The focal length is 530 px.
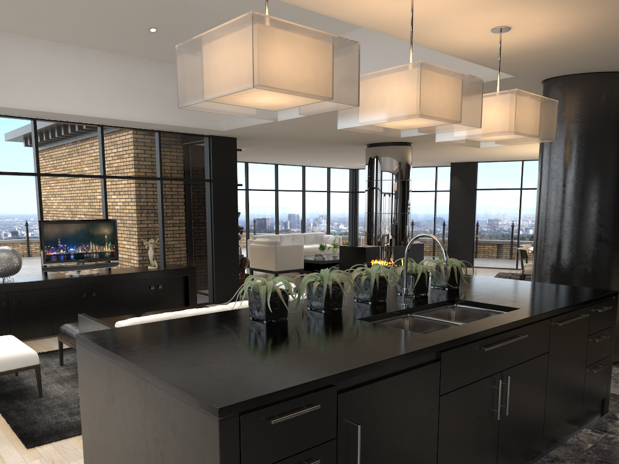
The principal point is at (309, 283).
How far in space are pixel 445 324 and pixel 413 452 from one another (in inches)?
33.1

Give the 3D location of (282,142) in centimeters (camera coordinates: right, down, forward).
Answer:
(-48, -251, 954)

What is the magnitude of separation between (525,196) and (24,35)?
1130 centimetres

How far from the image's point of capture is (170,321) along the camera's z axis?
8.61ft

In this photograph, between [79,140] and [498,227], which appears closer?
[79,140]

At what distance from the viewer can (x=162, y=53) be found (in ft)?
23.1

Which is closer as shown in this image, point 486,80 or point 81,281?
point 486,80

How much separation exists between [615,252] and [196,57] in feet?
13.4

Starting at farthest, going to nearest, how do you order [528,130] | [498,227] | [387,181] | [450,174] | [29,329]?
[450,174] > [498,227] > [387,181] > [29,329] > [528,130]

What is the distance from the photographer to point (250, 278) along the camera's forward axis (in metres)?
2.76

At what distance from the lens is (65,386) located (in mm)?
4799

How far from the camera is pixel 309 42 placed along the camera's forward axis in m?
2.01

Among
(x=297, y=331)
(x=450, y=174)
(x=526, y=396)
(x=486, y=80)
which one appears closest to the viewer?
(x=297, y=331)

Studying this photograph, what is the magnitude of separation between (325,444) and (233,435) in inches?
15.7

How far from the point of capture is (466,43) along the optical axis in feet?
12.1

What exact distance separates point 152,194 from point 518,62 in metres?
5.58

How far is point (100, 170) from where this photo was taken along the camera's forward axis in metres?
7.48

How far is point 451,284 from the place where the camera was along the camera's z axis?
3653 mm

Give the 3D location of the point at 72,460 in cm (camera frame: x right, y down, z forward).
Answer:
(-153, 115, 346)

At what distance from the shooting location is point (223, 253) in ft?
29.1

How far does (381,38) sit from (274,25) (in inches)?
165

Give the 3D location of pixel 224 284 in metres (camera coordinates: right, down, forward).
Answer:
(-1.42, 0.03, 8.95)
